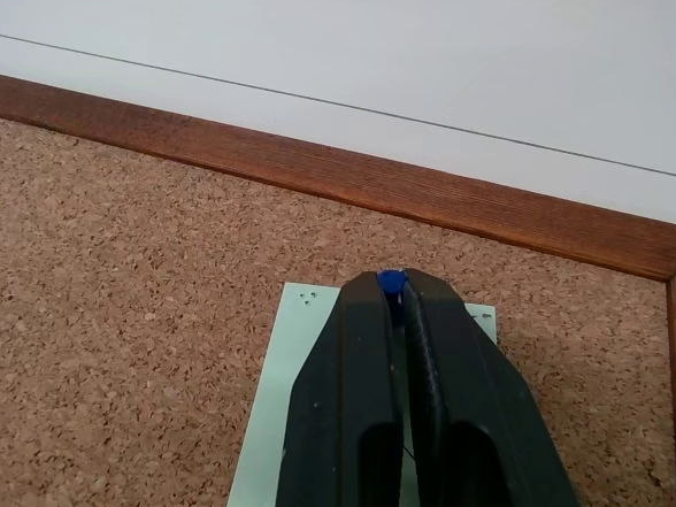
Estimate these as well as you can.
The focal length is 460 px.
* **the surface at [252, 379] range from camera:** 99 mm
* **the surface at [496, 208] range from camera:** 121 mm
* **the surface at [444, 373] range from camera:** 67 mm
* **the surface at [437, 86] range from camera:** 172 mm
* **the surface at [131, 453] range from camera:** 91 mm
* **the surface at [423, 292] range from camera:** 85 mm
